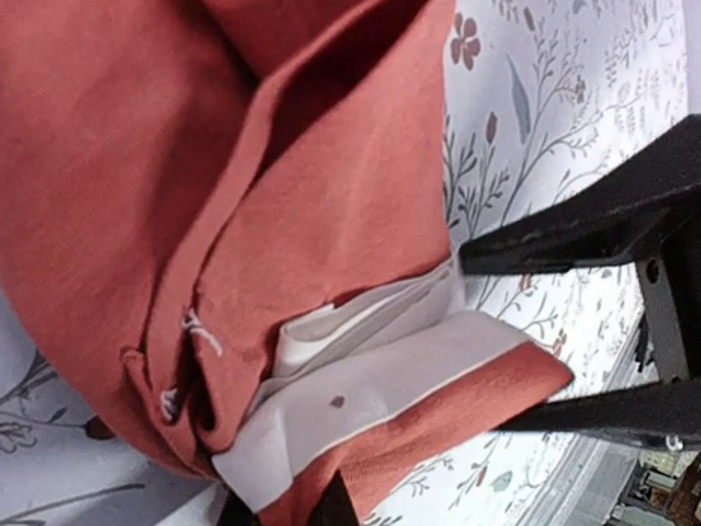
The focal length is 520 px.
(1) In the tool frame, what is the left/right and up/down move toward the fabric seen at (228, 29) (inches)? Round it.
Solution: left by 0 inches and up by 3 inches
(2) Would moving the gripper 1.2 inches in its pointing direction leave it still before the fabric seen at (228, 29)? Answer yes or no.
Solution: no
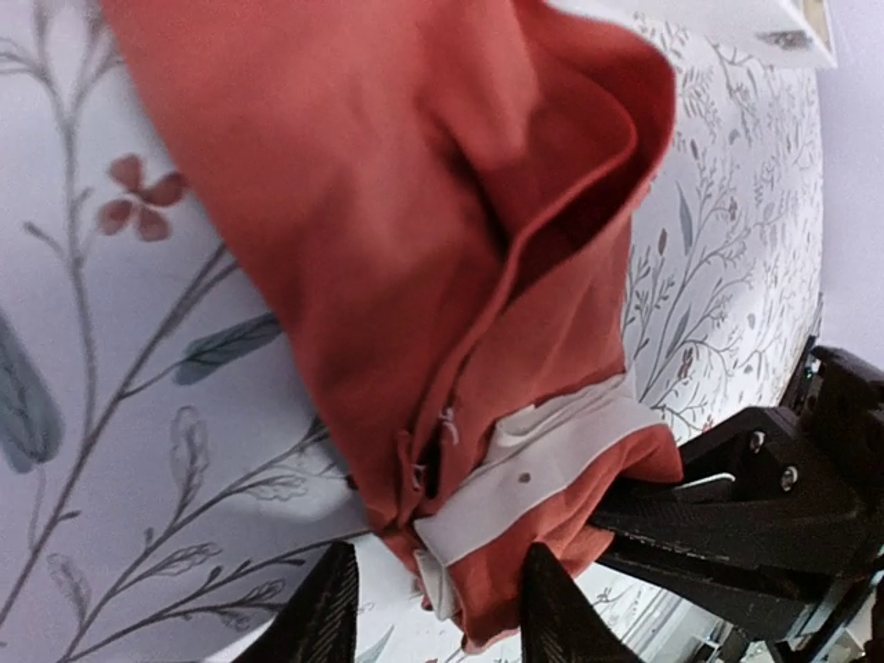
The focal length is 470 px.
(3) In the tool frame, what is the left/right and up/down move toward the red fabric seen at (421, 171) (inches)? Round it.
Solution: left by 0 inches and up by 3 inches
(4) Would moving the gripper 2 inches in its pointing direction leave it still before the red fabric seen at (421, 171)? Answer yes or no.
Solution: no
